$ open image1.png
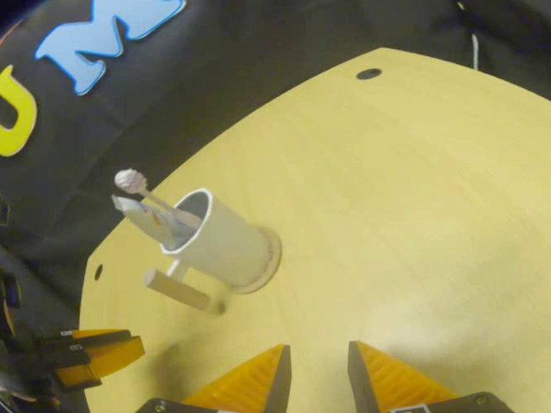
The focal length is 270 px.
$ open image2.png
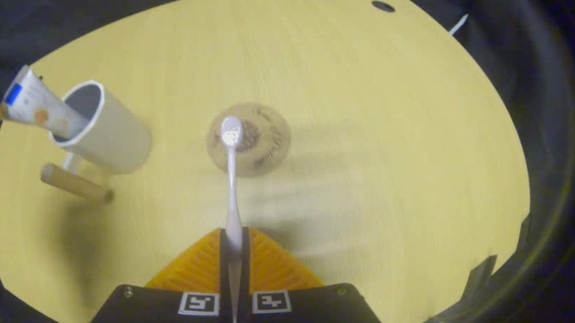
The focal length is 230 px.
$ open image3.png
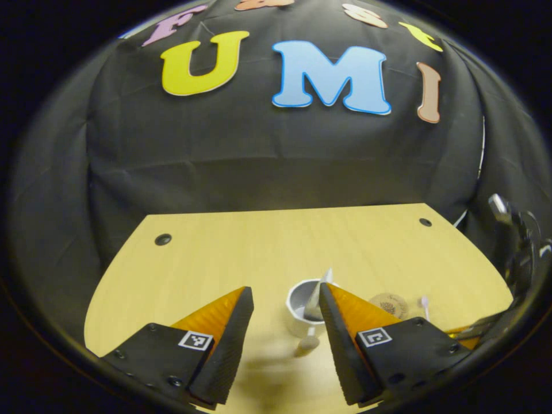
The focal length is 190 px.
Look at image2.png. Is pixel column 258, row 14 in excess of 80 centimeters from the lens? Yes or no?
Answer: No
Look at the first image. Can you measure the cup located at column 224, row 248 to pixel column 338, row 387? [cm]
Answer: About 18.7 centimeters.
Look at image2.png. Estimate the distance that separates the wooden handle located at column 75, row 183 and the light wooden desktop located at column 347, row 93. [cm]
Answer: Straight line: 31.4 centimeters.
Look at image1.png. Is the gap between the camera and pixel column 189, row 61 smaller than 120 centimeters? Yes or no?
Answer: Yes
